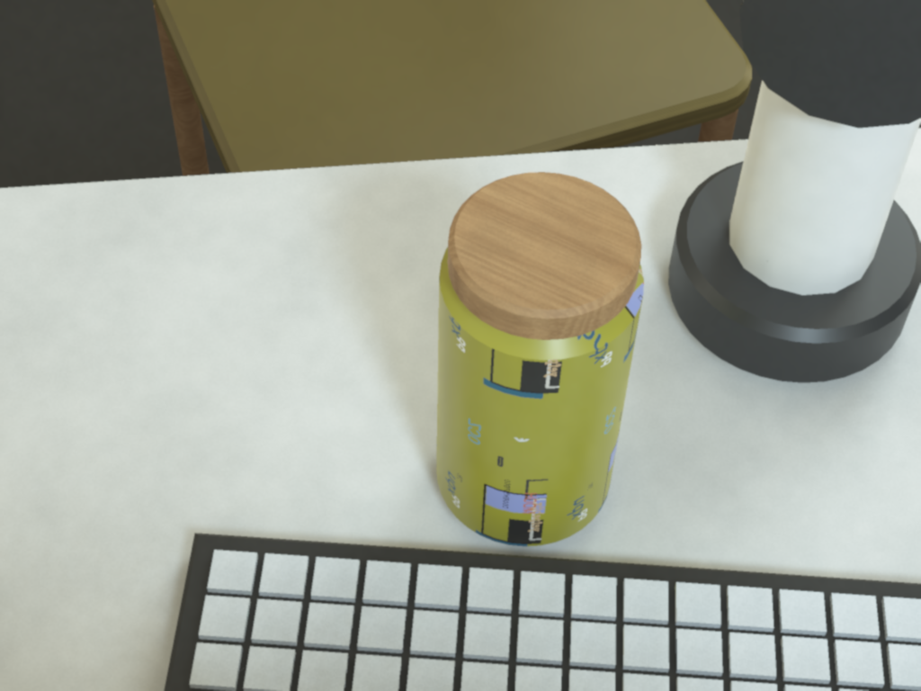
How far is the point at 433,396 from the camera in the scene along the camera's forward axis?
0.660 m

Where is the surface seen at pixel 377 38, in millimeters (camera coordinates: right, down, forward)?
(-69, -256, 1338)

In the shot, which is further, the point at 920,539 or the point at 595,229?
the point at 920,539

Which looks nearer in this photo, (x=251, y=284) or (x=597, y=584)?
(x=597, y=584)

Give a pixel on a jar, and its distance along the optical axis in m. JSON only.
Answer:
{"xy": [534, 354], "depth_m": 0.517}

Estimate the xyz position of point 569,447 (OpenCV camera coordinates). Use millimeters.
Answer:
(38, 36, 561)

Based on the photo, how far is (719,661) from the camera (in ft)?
1.876

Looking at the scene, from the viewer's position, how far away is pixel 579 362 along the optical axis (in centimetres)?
52.1

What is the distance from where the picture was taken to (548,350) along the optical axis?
1.695 feet

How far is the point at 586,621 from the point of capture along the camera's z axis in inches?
22.98

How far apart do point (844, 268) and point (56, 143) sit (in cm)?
141.6

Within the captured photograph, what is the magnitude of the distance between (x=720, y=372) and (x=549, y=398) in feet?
0.518

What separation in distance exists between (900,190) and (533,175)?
0.265 metres

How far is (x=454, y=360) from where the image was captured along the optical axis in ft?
1.782

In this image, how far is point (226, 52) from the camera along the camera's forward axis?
1.324m

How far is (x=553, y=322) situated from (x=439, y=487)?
14.0cm

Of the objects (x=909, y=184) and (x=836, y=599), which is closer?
(x=836, y=599)

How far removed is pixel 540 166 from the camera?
0.740m
